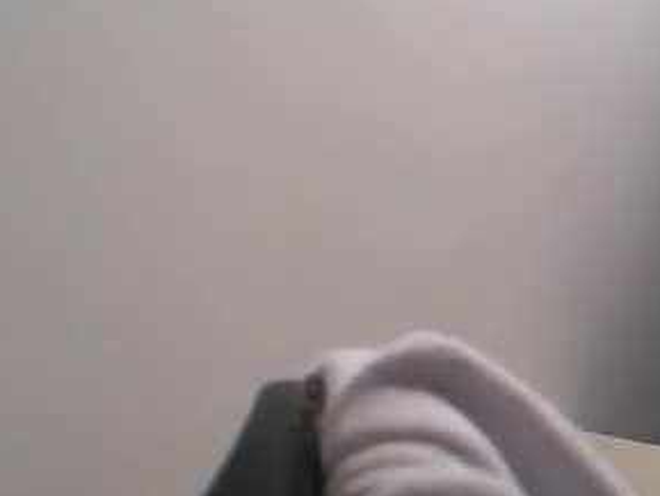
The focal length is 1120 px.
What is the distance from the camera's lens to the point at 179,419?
0.764 metres

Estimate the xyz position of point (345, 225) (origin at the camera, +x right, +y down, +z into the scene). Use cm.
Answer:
(1.3, -1.8, 90.0)

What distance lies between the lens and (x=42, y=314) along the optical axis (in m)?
0.674

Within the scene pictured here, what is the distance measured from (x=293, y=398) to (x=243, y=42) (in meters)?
0.709

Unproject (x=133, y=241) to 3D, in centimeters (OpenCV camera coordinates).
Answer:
(-12.7, -0.5, 72.7)

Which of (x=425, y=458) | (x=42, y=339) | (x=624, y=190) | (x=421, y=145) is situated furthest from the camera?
(x=624, y=190)

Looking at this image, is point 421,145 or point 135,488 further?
point 421,145

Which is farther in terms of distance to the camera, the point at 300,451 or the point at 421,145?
the point at 421,145

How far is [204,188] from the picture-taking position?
77.4 cm

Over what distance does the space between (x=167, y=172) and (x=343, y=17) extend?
0.228 metres

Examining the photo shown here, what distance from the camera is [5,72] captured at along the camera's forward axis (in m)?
0.644

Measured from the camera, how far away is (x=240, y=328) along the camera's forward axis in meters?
0.808

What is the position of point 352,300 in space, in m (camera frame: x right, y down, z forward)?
(0.018, 0.042, 0.909)

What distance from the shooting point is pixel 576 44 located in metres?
1.192

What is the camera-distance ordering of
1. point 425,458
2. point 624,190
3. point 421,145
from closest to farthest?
point 425,458 → point 421,145 → point 624,190

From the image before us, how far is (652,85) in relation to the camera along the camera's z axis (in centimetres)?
133.7

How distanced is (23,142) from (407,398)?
582mm

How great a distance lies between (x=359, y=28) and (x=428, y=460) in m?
0.830

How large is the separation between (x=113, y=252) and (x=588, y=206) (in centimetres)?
65.9

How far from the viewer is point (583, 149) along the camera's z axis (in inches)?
47.64

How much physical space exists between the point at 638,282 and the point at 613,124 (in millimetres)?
191

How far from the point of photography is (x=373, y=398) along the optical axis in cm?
11.0
